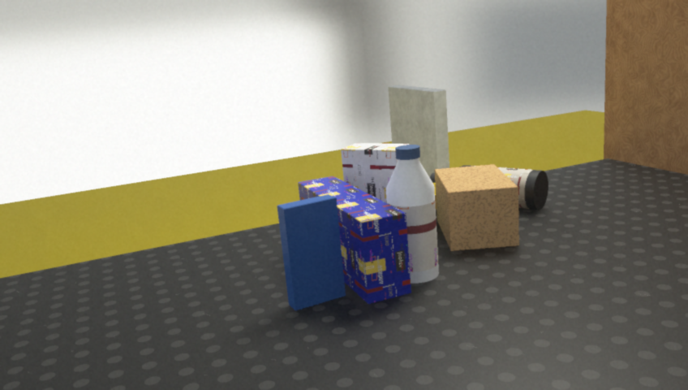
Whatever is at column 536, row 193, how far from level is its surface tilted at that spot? About 90 deg
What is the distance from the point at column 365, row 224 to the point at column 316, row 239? About 62 mm
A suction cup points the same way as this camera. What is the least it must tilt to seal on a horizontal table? About 75 deg
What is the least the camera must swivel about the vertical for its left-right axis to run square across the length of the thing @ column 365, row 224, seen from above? About 20 deg
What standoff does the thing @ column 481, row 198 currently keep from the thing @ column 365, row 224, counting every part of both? About 113 mm
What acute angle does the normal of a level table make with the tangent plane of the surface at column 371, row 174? About 0 deg
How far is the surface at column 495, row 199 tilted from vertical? About 0 deg
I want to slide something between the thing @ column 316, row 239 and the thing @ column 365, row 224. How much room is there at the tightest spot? About 14 mm
